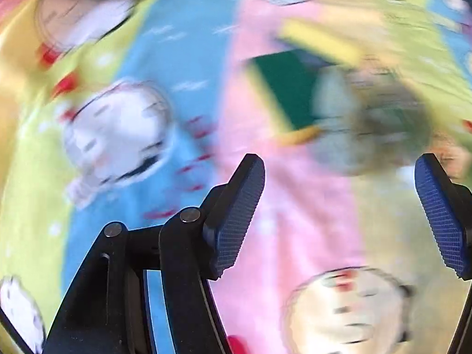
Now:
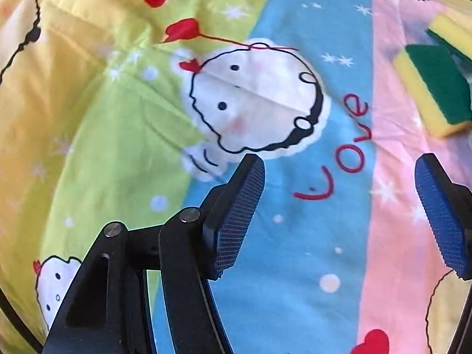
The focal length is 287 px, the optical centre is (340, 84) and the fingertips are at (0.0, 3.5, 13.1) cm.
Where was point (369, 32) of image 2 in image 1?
[222, 52]
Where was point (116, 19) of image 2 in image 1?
[19, 85]
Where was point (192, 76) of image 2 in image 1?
[70, 124]
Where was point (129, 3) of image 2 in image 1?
[27, 69]
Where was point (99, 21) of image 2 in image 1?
[8, 90]
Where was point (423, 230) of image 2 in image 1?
[274, 241]
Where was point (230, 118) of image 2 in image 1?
[95, 155]
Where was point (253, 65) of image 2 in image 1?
[115, 104]
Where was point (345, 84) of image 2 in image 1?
[194, 107]
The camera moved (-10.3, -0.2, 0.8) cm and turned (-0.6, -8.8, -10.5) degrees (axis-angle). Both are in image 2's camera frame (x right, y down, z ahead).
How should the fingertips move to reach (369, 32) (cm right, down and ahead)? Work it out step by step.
Match in image 1: (222, 52)
Lens distortion: too large to triangulate
Depth ~ 30.8 cm
Right of the camera = (x - centre x) * depth / focal length = (369 - 340) * 30.8 / 287 = 3.1 cm
Down from the camera = (y - centre y) * depth / focal length = (32 - 84) * 30.8 / 287 = -5.6 cm
Offset = (right, down, depth) - fingertips = (3.1, -5.6, 30.8) - (0.0, 3.5, 13.1) = (3.1, -9.1, 17.7) cm
Between the fingers? no
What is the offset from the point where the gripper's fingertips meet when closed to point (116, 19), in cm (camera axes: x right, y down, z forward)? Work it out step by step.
Match in image 1: (19, 85)
Lens distortion: too large to triangulate
Depth ~ 18.5 cm
Right of the camera ~ -19.2 cm
Down from the camera ~ -5.6 cm
Offset = (right, down, depth) - fingertips = (-19.2, -5.6, 18.5) - (0.0, 3.5, 13.1) = (-19.2, -9.1, 5.4) cm
Between the fingers? no
